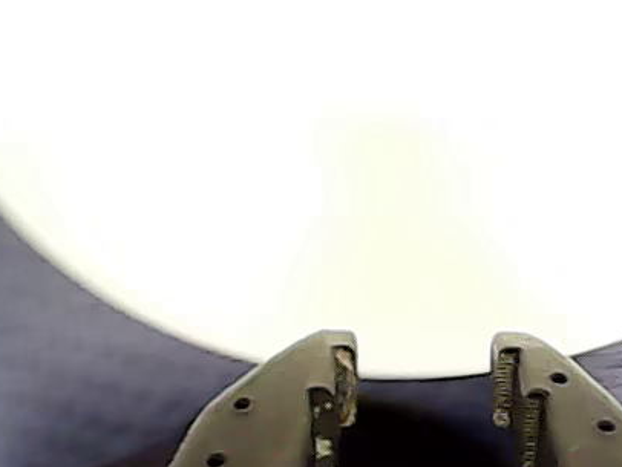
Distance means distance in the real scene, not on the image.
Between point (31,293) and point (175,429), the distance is 0.053 m.
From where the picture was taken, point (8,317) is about 0.218 m away.
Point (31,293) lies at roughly 0.213 m from the camera.
